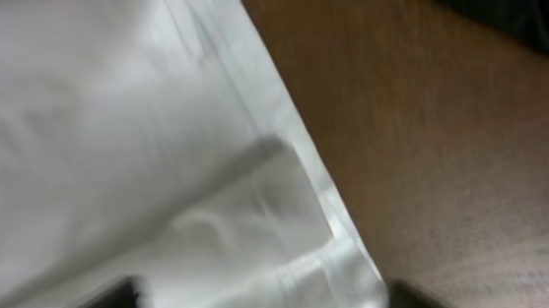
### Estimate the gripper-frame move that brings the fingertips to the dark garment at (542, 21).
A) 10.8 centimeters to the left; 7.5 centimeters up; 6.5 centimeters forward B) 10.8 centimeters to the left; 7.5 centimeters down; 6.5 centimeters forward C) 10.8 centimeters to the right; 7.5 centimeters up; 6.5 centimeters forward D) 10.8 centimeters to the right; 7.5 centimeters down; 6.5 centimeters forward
C

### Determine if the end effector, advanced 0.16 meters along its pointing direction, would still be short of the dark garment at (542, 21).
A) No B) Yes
A

